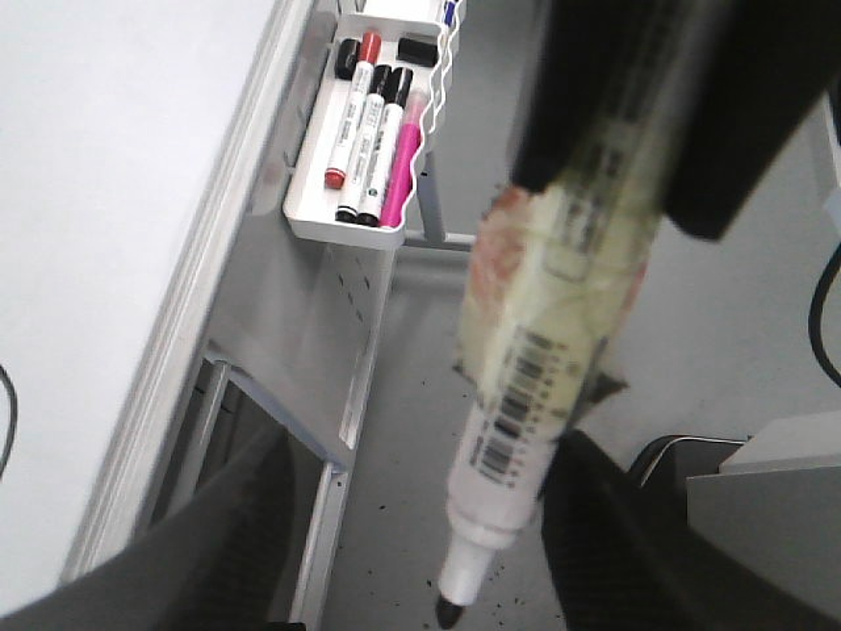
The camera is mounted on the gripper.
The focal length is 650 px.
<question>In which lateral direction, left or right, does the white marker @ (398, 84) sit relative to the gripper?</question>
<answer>left</answer>
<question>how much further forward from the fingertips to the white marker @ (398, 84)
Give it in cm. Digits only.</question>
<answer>42.0</answer>
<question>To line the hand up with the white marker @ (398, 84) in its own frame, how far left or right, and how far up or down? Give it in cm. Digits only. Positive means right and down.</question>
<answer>[-1.1, -4.5]</answer>
